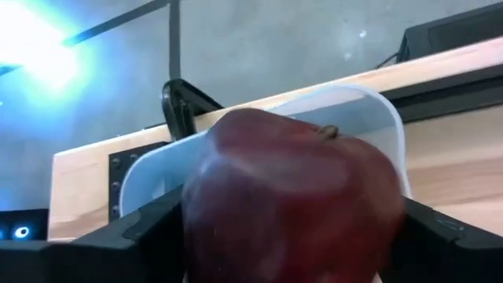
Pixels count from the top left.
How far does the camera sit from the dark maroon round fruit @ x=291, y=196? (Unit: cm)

6.3 cm

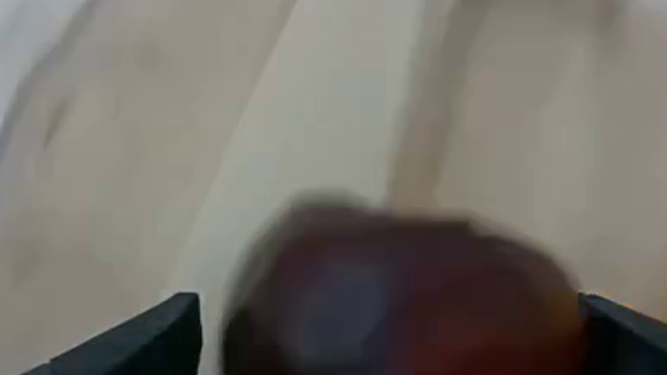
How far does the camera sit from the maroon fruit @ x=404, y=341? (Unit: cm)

7.5 cm

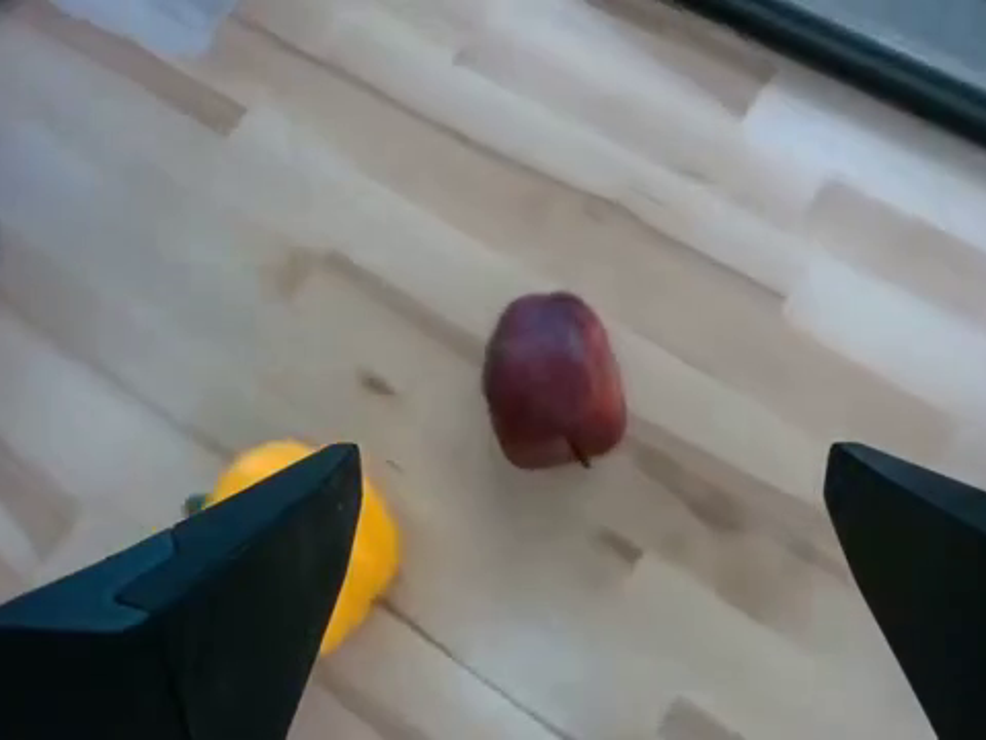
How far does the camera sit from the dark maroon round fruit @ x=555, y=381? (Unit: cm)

26.8 cm

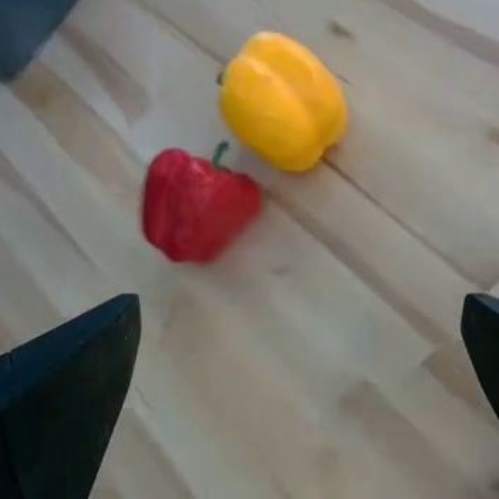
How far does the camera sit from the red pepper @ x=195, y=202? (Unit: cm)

28.4 cm

